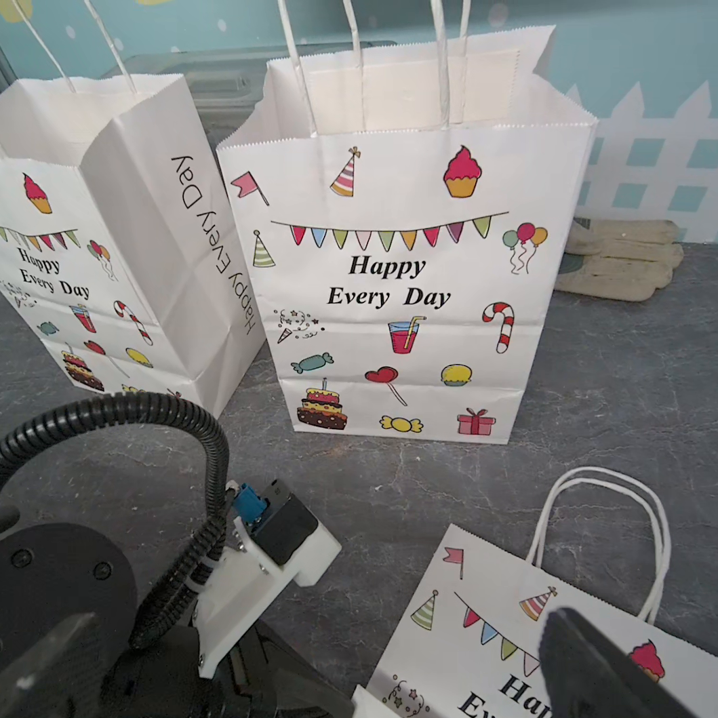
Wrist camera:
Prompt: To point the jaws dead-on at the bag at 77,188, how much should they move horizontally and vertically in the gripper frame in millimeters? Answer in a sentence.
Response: Aligning the claw with the bag at 77,188 in the gripper's frame takes 167 millimeters to the left and 66 millimeters up.

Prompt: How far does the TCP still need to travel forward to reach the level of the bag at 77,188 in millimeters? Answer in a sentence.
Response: For the fingertips to be even with the bag at 77,188, the arm must advance 272 millimeters.

